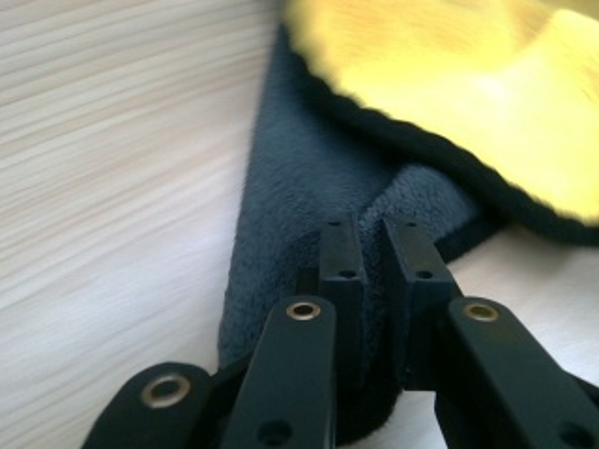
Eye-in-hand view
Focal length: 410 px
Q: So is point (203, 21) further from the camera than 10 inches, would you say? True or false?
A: false
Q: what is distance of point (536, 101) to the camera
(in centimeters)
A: approximately 12.6 centimeters
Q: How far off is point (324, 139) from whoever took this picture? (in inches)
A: approximately 4.8 inches
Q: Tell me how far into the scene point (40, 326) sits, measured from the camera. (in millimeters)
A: approximately 105 millimeters
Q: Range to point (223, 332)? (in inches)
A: approximately 3.8 inches
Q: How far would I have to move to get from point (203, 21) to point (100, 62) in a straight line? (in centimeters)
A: approximately 4.3 centimeters
